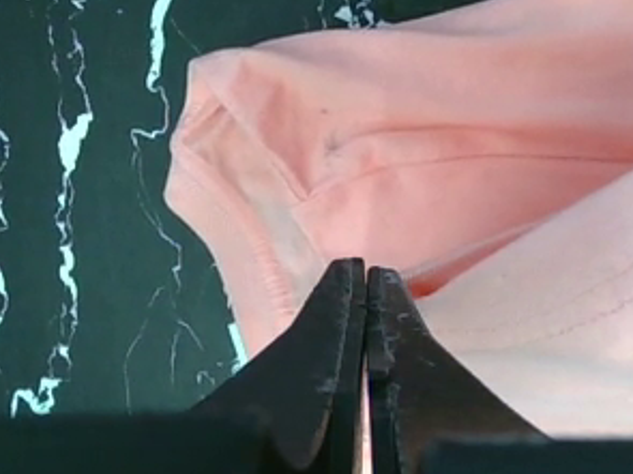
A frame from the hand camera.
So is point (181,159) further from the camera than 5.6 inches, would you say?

yep

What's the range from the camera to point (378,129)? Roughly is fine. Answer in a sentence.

Seen from the camera, point (378,129) lies at a depth of 12 inches.

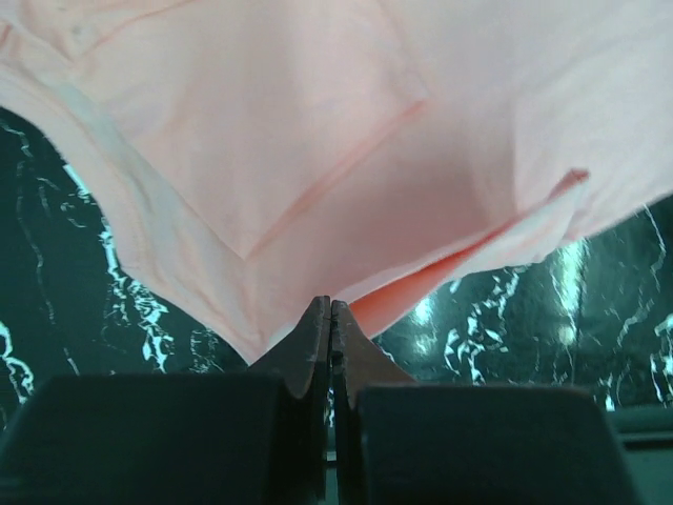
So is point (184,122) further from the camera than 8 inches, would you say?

yep

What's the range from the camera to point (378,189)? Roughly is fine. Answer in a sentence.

Seen from the camera, point (378,189) lies at a depth of 12 inches.

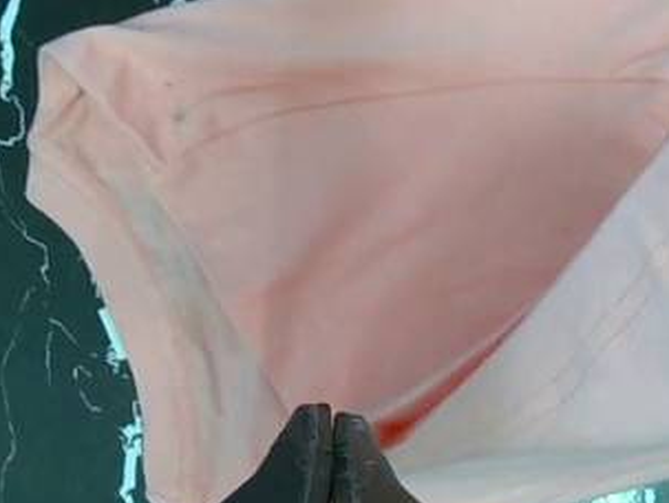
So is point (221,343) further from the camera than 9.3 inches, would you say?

yep

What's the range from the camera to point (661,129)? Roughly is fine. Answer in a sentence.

Seen from the camera, point (661,129) lies at a depth of 14 inches.

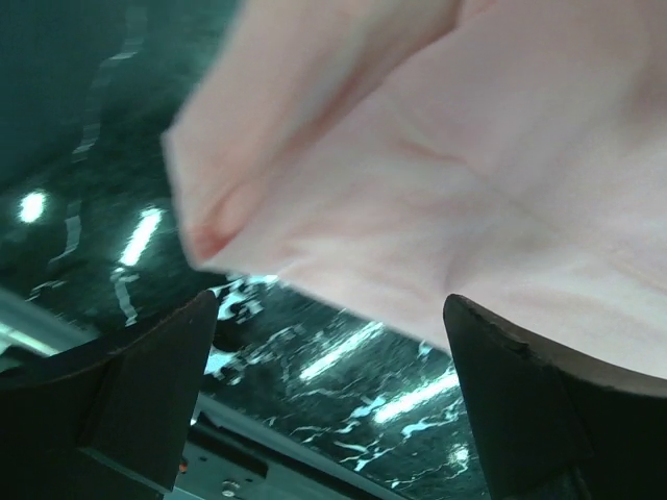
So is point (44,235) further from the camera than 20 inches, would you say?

nope

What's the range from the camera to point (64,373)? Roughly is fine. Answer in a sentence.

Seen from the camera, point (64,373) lies at a depth of 3 inches.

